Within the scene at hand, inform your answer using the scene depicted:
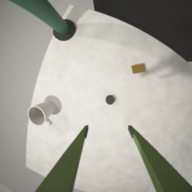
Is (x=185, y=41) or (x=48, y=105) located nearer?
(x=48, y=105)

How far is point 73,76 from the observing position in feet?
1.35

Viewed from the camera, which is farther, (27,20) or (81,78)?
(27,20)

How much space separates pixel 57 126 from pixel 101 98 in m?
0.24

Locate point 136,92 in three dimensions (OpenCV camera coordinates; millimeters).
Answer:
(156, -15, 411)

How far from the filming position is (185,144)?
1.503 ft

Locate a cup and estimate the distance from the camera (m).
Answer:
(38, 114), 0.390 m

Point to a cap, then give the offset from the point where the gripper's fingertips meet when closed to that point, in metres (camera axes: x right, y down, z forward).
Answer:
(109, 99), offset (0.034, -0.029, 0.258)

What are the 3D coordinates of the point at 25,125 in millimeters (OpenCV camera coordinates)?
(-957, 391, 1254)

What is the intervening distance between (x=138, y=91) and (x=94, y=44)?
0.24 meters

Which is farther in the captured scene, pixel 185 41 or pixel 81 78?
pixel 185 41

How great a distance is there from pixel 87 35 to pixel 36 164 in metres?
0.77

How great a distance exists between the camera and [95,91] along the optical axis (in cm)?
42.0

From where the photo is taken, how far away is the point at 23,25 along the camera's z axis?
96.7cm

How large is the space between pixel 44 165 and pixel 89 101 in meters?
0.51

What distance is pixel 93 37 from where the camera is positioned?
1.232ft

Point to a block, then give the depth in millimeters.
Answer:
[138, 68], 374 millimeters

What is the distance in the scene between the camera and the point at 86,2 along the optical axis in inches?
34.97

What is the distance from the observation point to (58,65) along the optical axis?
406 mm

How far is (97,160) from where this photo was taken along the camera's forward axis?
19.61 inches
